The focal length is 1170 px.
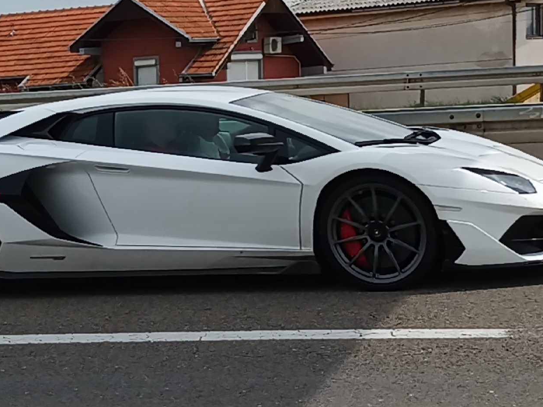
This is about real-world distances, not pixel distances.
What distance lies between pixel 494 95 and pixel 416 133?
63.5ft

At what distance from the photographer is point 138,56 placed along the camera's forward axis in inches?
1579

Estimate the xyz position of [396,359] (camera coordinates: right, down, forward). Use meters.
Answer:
(0.56, 0.70, 5.25)

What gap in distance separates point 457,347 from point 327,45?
40.8 m

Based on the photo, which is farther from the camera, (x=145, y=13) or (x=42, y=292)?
(x=145, y=13)

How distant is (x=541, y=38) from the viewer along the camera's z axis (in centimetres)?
4522

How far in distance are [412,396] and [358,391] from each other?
24 centimetres

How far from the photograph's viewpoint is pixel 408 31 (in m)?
43.2

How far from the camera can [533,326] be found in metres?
5.62

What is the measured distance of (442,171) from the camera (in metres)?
6.42

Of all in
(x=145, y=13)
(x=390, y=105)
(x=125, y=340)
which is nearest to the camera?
(x=125, y=340)

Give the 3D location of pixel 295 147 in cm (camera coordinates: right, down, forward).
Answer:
(14, -33, 673)

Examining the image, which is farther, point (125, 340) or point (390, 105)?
point (390, 105)

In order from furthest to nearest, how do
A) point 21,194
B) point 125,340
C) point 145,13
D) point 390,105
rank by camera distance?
point 145,13 > point 390,105 > point 21,194 > point 125,340

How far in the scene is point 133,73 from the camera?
40.2 meters

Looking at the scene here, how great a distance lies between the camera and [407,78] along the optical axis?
11218 millimetres

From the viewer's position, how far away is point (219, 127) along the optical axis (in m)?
6.92

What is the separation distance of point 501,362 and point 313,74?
134 feet

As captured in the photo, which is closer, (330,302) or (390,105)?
(330,302)

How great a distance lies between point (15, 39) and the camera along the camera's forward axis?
45554 mm

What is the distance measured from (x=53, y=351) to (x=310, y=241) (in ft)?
5.27

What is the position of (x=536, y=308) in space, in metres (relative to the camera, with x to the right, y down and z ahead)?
(1.35, 0.53, 5.95)

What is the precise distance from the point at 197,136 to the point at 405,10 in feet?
122
